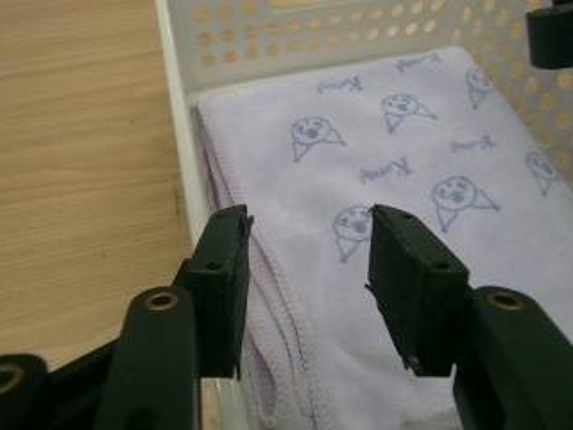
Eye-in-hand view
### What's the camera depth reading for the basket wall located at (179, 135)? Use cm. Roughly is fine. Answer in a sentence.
The range from the camera to the basket wall located at (179, 135) is 14 cm.

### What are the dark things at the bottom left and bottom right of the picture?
They are the black jaws of a gripper.

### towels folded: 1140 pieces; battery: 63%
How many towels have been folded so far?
So far, 1140 towels have been folded.

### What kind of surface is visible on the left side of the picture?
A light wood-grain surface.

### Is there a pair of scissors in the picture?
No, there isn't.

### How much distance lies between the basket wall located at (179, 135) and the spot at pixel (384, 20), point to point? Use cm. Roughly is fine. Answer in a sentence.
Going straight from the basket wall located at (179, 135) to the spot at pixel (384, 20) covers 20 cm.

